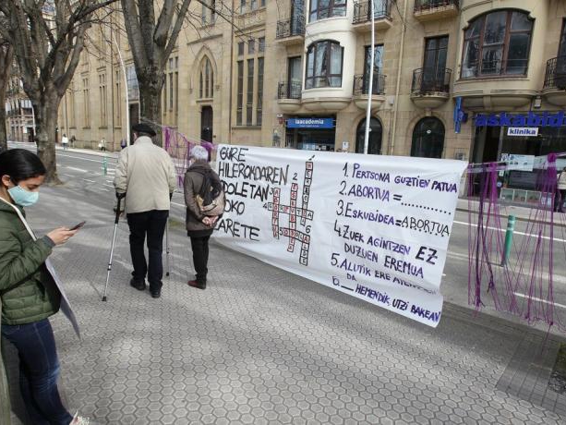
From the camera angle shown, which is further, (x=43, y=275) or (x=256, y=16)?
(x=256, y=16)

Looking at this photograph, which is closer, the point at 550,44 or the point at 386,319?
the point at 386,319

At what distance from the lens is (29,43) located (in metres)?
12.5

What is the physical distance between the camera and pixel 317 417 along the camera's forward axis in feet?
9.03

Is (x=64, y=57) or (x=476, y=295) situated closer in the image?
(x=476, y=295)

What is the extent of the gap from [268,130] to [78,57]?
43.2ft

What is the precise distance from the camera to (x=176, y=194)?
569 inches

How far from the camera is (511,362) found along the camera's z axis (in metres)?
3.58

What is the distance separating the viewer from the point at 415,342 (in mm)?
3876

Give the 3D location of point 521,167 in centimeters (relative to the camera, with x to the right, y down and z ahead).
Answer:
(210, -39, 346)

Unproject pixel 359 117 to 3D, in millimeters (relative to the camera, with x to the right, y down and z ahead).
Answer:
(4305, -5314, 22126)

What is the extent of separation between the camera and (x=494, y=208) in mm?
4332

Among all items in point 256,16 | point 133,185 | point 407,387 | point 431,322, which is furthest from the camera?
point 256,16

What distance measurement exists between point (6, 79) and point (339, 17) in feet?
55.2

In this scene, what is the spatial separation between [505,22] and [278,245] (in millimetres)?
16649

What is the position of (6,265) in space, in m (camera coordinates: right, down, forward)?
(-1.39, 0.27, 1.99)

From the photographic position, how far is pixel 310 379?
3179 mm

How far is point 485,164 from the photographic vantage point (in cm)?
380

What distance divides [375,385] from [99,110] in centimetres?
5362

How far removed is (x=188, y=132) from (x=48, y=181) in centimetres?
2036

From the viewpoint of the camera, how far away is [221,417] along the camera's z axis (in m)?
2.69

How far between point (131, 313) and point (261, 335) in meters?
1.44

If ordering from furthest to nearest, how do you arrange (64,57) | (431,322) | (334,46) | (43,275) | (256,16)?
1. (256,16)
2. (334,46)
3. (64,57)
4. (431,322)
5. (43,275)
